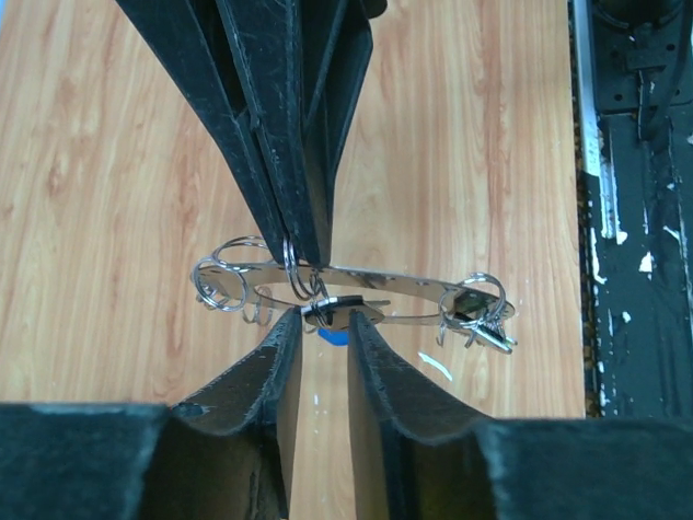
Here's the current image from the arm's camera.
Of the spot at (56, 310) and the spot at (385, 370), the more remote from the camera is the spot at (56, 310).
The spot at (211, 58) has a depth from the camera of 11 centimetres.
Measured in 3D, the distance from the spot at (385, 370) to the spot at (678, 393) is 35 centimetres.
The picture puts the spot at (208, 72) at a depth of 11 centimetres.
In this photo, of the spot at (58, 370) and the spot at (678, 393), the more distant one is the spot at (58, 370).
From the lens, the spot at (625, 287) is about 37 centimetres away.
